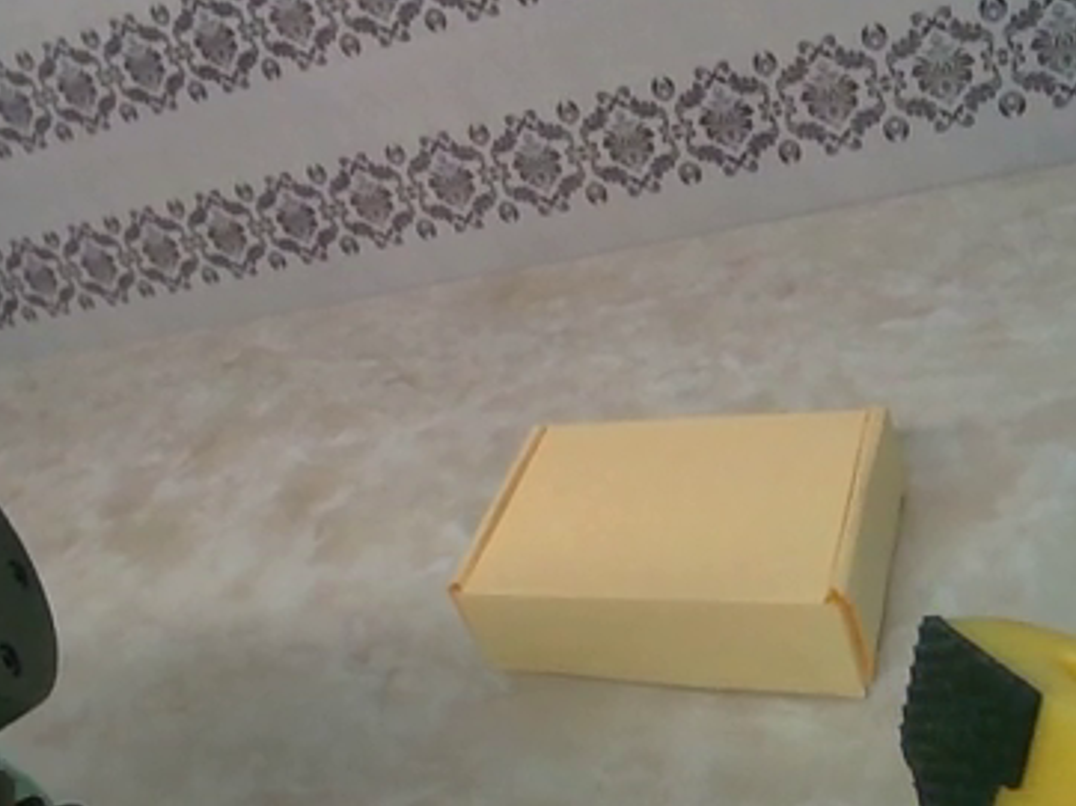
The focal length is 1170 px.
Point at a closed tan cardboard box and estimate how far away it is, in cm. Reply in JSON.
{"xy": [688, 551], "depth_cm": 41.9}
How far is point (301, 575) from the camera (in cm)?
56.6
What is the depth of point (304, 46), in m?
0.738
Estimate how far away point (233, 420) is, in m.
0.734
